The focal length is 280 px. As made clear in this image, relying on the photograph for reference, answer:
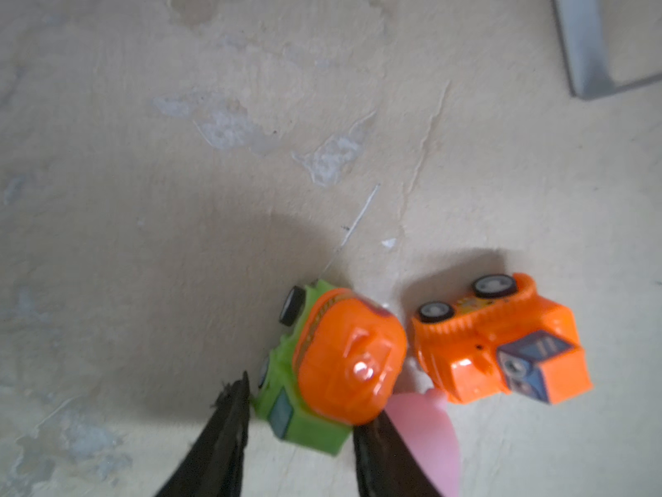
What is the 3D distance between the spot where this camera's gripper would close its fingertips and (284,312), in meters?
0.028

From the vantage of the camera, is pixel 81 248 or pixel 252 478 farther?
pixel 252 478

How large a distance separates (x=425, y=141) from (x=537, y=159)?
0.134ft

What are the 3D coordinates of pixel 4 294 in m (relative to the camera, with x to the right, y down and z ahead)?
(-0.115, 0.015, 0.086)

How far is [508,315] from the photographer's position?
9.4 cm

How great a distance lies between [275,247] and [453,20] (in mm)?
91

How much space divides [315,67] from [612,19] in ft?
0.326

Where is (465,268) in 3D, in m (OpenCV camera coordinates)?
(0.049, 0.007, 0.108)

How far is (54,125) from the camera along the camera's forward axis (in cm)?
8.0

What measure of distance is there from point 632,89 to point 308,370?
13.9cm

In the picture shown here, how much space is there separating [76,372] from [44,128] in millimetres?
81

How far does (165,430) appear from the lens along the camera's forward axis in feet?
0.339

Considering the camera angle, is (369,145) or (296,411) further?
(369,145)

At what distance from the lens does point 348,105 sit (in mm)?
93

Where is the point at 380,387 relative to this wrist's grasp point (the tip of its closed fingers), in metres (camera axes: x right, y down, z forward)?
(0.023, -0.016, -0.023)

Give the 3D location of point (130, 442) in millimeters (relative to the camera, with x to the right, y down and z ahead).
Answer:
(-78, 70, 102)

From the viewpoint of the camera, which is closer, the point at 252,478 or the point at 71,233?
the point at 71,233

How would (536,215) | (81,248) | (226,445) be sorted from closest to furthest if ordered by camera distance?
(226,445) → (81,248) → (536,215)

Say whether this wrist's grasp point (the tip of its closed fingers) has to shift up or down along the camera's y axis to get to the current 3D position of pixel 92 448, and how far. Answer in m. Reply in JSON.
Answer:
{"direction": "down", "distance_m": 0.025}

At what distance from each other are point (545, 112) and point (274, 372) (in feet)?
0.397

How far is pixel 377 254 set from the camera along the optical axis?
0.103 metres

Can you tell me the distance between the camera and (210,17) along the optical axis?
8.2cm

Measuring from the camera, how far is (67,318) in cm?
9.1

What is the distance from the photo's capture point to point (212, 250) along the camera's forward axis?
0.309ft

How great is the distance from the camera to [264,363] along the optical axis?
10.2cm

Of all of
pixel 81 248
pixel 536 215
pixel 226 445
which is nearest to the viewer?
pixel 226 445

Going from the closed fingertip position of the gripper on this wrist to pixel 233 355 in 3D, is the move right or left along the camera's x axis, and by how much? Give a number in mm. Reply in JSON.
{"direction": "left", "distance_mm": 26}
